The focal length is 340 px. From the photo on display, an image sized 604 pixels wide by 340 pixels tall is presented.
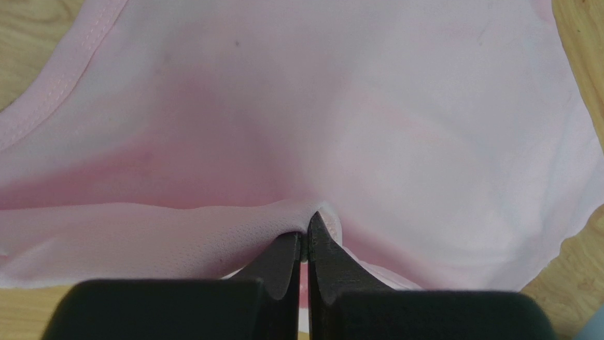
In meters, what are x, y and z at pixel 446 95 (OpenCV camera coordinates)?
(0.115, -0.059, 0.265)

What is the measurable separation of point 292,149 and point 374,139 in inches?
2.61

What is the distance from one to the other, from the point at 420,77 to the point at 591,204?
394 mm

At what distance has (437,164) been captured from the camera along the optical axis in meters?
0.29

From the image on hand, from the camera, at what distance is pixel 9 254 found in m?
0.17

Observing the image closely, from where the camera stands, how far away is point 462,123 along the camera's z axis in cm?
28.5

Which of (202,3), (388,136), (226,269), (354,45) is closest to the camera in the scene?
(226,269)

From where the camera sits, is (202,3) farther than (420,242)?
No

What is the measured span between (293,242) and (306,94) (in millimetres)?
132

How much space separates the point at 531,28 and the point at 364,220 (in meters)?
0.21

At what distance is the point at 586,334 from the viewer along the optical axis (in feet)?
2.19

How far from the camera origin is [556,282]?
20.37 inches

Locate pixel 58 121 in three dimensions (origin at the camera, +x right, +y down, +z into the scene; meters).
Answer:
(-0.121, -0.024, 0.167)

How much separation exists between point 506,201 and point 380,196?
18.0 centimetres

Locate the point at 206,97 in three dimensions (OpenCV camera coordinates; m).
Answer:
(-0.054, -0.041, 0.192)

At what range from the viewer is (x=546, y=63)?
29.8 centimetres

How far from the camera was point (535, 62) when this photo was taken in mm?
292

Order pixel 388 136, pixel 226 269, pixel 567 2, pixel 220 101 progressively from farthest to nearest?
pixel 567 2, pixel 388 136, pixel 220 101, pixel 226 269

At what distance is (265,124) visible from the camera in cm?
21.3

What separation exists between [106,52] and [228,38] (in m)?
0.06

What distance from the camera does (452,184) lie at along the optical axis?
1.027 feet

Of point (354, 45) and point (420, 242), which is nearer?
point (354, 45)

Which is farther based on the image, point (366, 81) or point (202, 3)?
point (366, 81)
